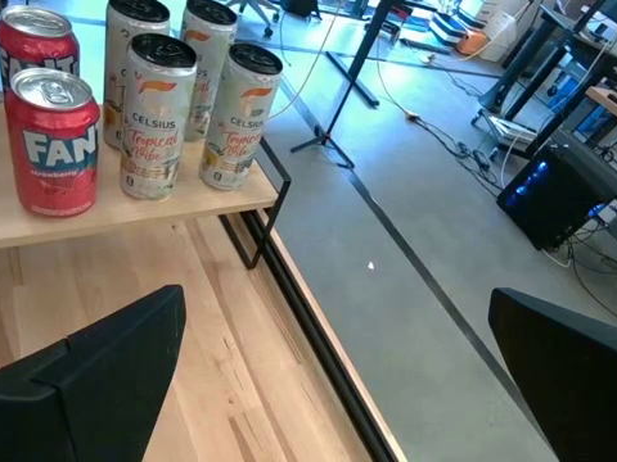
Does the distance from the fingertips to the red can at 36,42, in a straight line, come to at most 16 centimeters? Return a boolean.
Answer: False
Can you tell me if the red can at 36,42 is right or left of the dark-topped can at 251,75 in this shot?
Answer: Left.
